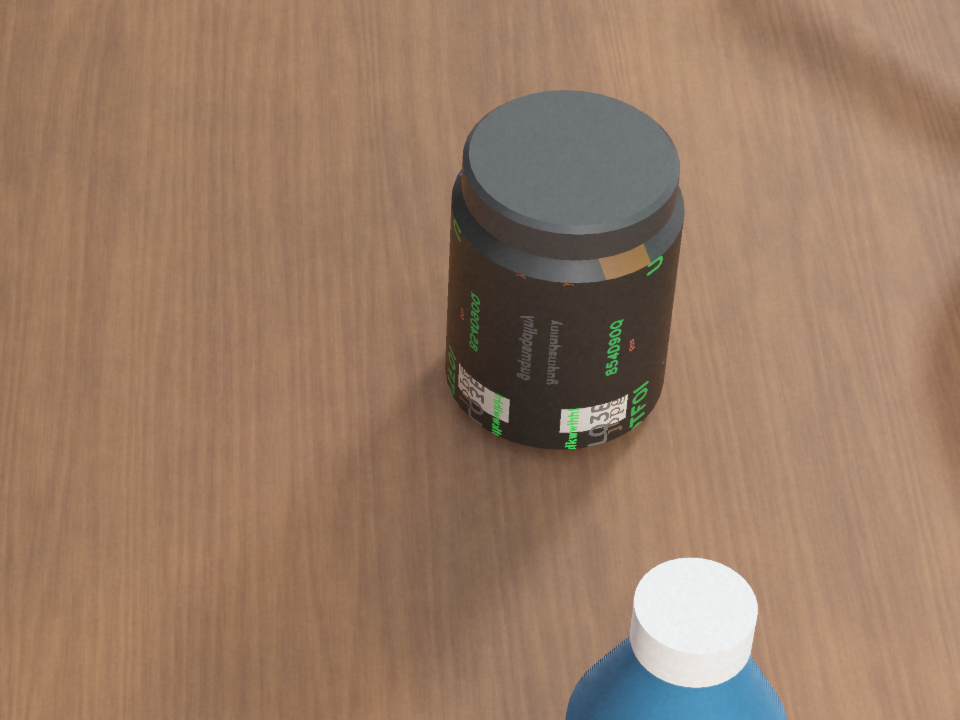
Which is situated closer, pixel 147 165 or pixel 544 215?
pixel 544 215

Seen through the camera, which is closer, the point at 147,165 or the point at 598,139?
the point at 598,139

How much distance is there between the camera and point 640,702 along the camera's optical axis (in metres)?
0.638

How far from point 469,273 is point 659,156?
72 millimetres

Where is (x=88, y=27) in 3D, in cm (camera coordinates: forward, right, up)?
(103.5, -15.6, 13.3)

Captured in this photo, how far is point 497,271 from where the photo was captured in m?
0.827

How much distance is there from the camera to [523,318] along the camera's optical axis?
835mm

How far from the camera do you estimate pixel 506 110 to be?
84.7 cm

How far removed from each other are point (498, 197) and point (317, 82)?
0.219 meters

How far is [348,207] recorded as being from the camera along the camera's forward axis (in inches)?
38.02

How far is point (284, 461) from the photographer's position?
0.875 metres

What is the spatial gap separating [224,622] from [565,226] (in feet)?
0.545

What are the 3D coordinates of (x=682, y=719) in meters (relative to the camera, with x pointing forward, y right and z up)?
(0.635, 0.049, -0.088)

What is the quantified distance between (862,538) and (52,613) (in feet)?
0.872

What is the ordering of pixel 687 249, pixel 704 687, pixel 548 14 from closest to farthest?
pixel 704 687 < pixel 687 249 < pixel 548 14

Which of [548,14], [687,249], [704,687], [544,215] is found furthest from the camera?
[548,14]

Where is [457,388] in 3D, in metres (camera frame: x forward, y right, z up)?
(0.884, -0.008, -0.010)

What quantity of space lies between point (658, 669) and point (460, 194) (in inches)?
10.08

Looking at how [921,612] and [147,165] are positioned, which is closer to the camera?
[921,612]

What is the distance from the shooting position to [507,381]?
858 mm

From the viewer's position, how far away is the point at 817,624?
2.735 feet

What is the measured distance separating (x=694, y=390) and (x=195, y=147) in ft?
0.721

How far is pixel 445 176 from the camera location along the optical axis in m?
0.980
